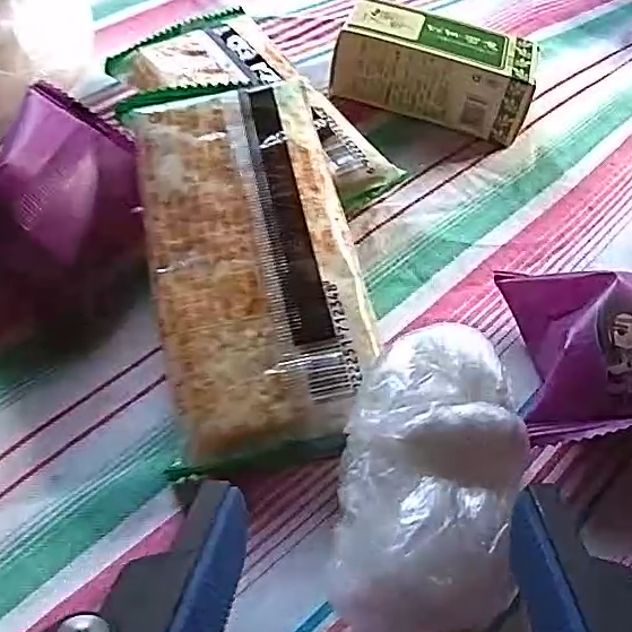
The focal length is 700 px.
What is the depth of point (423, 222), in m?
0.222
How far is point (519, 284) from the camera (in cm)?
19.5
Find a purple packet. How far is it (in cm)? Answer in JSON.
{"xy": [598, 334], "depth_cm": 16.8}
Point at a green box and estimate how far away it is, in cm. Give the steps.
Pixel: (435, 68)
Edges: (337, 40), (532, 96)
Size in pixels = √((532 - 337)² + (96 - 40)²) = 203 px
True size ≈ 7.2 cm
Depth = focal length × true size / size in pixels = 700 × 7.2 / 203 = 24.8 cm
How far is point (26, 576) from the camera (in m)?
0.135
